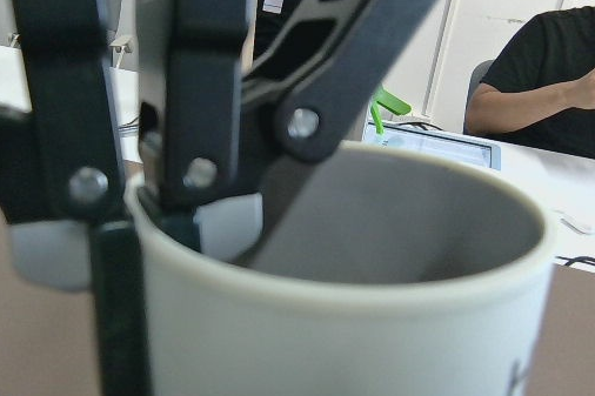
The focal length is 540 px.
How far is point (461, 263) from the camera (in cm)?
15.1
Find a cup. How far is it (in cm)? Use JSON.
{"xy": [380, 326], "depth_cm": 8.7}
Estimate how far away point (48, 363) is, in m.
0.433
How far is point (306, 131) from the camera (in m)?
0.097
